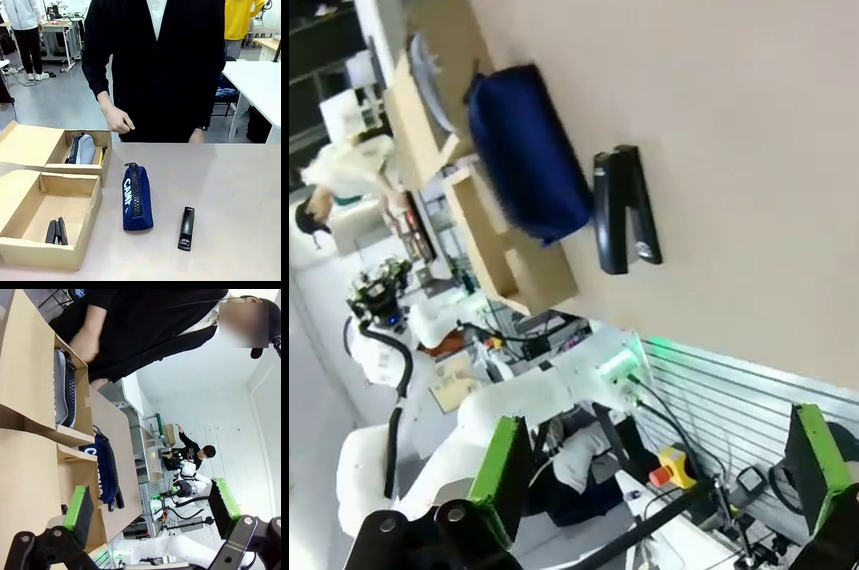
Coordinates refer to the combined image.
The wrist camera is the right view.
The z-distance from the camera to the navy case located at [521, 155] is 50.2 cm.
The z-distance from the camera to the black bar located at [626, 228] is 42.6 cm.
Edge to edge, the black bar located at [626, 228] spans 5.4 cm.
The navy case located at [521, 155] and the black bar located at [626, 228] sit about 17.3 cm from each other.
